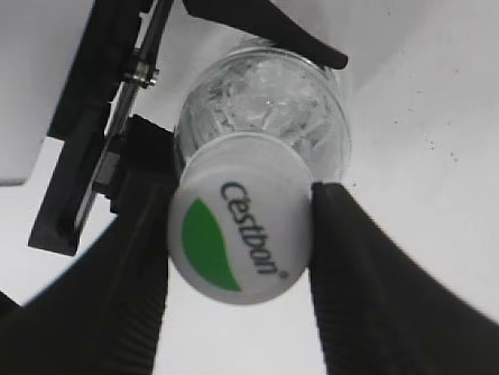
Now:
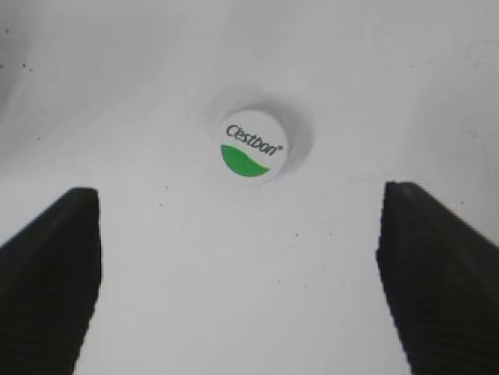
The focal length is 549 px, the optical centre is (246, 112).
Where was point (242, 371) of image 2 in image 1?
out of view
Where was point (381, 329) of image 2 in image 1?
out of view
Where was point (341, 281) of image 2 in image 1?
out of view
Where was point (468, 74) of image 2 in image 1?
out of view
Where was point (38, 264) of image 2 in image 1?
on the gripper
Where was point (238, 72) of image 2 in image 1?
out of view
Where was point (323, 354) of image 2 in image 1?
out of view
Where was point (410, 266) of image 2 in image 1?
on the gripper
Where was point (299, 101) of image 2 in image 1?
out of view
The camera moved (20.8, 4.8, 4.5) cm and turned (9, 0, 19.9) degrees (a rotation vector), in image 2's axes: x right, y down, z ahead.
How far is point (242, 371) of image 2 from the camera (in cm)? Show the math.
In image 1: out of view, so can't triangulate
Estimated depth ~ 23.2 cm
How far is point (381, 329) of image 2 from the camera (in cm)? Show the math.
In image 1: out of view, so can't triangulate
Estimated depth ~ 22.6 cm
